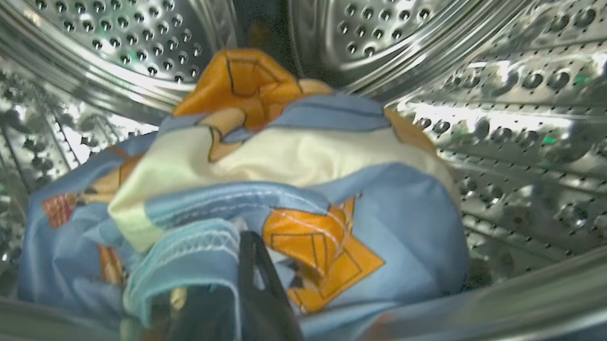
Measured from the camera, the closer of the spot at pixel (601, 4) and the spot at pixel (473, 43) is the spot at pixel (601, 4).
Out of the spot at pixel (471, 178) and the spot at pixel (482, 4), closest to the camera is the spot at pixel (471, 178).
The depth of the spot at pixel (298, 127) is 12.7 cm.
